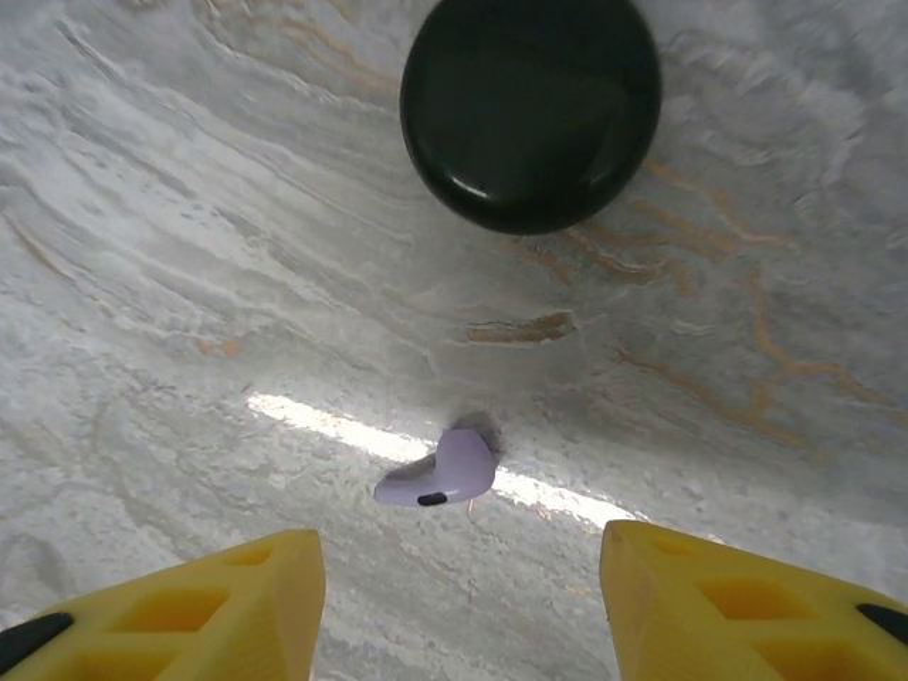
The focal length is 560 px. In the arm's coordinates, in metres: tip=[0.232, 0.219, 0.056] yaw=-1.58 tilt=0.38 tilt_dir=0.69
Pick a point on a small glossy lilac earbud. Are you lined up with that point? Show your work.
Small glossy lilac earbud: pixel (441, 474)
Spot straight below the gripper: (499, 472)
Gap right in the picture ≈ -0.012 m
Gap up in the picture ≈ 0.000 m
Picture right, in the arm's axes = (cos(yaw), sin(yaw)) = (cos(-1.58), sin(-1.58)) = (-0.009, -1.000)
Picture up, in the arm's axes = (-sin(yaw), cos(yaw)) = (1.000, -0.009)
Move = gap right × picture right + gap up × picture up = -0.012 × (-0.009, -1.000) + 0.000 × (1.000, -0.009) = (0.000, 0.012) m
New position = tip + move = (0.232, 0.219) + (0.000, 0.012) = (0.232, 0.231) m
Distance to move = √(0.000² + 0.012²) = 0.012 m
Lined up (within 0.02 m)? 0.012 < 0.02, so yes
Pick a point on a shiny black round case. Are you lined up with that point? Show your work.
Shiny black round case: pixel (529, 108)
Spot straight below the gripper: (499, 472)
Gap right in the picture ≈ 0.009 m
Gap up in the picture ≈ 0.075 m
Picture right, in the arm's axes = (cos(yaw), sin(yaw)) = (cos(-1.58), sin(-1.58)) = (-0.009, -1.000)
Picture up, in the arm's axes = (-sin(yaw), cos(yaw)) = (1.000, -0.009)
Move = gap right × picture right + gap up × picture up = 0.009 × (-0.009, -1.000) + 0.075 × (1.000, -0.009) = (0.075, -0.010) m
New position = tip + move = (0.232, 0.219) + (0.075, -0.010) = (0.307, 0.209) m
Distance to move = √(0.075² + (-0.010)²) = 0.076 m
Lined up (within 0.02 m)? 0.076 ≥ 0.02, so no
